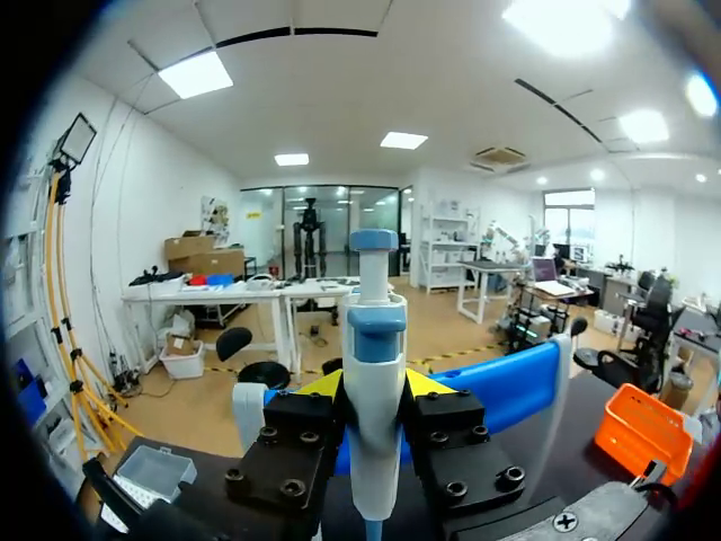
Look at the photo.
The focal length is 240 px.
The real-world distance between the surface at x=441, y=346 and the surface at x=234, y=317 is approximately 9.1 ft.
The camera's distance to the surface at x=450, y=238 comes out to 15.1 ft.
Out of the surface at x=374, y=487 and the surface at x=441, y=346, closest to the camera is the surface at x=374, y=487.
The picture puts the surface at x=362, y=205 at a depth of 18.6 ft.
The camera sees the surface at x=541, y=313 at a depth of 7.4 ft.
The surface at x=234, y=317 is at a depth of 9.8 ft.
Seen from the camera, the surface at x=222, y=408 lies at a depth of 4.1 ft.
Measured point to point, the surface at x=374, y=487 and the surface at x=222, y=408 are 5.8 ft apart.
